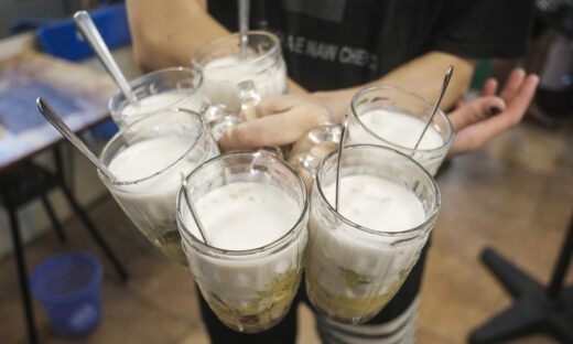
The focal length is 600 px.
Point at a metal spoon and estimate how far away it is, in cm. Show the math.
Pixel: (339, 161)
Opposite edges: (335, 210), (346, 114)
Size in the image = √((346 − 335)² + (210 − 114)²) = 97 px
Physical size ≈ 6.4 cm
Depth = focal length × physical size ÷ size in the image = 600 × 6.4 ÷ 97 = 39.6 cm
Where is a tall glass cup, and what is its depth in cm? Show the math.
Pixel: (228, 218)
Opposite edges: (239, 152), (252, 331)
Size in the image = √((252 − 239)² + (331 − 152)²) = 179 px
Physical size ≈ 12.3 cm
Depth = focal length × physical size ÷ size in the image = 600 × 12.3 ÷ 179 = 41.2 cm
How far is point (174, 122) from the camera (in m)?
0.467
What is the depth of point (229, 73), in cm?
53.5
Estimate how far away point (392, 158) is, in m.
0.433
